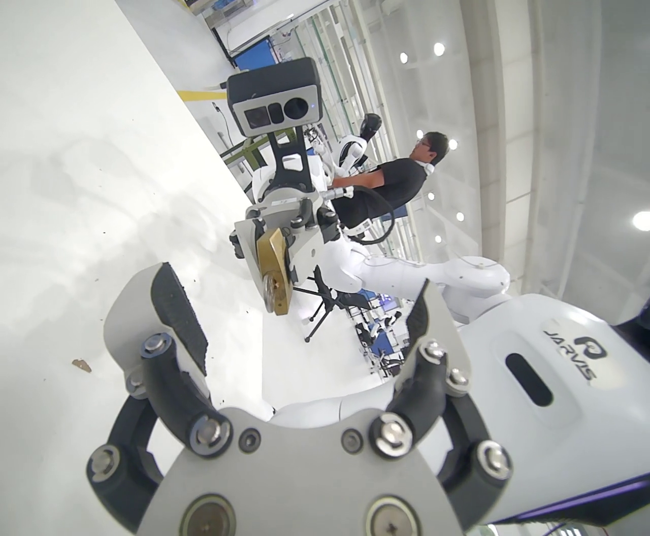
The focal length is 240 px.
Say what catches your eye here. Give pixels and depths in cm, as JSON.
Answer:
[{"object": "brass padlock", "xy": [275, 258], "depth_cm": 12.8}]

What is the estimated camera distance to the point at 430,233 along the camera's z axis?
18.064ft

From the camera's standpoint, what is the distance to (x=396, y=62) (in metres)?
4.280

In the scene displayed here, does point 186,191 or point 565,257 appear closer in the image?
point 186,191

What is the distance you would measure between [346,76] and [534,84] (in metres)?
3.193

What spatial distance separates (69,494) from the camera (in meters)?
0.122

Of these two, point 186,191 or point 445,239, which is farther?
point 445,239

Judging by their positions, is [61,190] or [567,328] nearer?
[61,190]

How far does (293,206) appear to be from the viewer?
0.651 feet

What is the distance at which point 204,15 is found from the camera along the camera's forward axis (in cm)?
365.9

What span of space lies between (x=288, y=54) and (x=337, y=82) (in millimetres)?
1062

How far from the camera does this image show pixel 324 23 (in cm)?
406.5

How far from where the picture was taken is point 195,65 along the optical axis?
2811mm

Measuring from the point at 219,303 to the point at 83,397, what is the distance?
0.208 metres

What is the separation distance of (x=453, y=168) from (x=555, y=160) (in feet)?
5.608

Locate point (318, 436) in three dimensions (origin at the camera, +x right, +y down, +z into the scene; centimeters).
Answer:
(0.3, 4.0, 5.8)

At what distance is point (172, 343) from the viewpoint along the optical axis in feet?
0.244

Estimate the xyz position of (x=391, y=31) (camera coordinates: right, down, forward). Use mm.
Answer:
(1483, -4213, 3986)
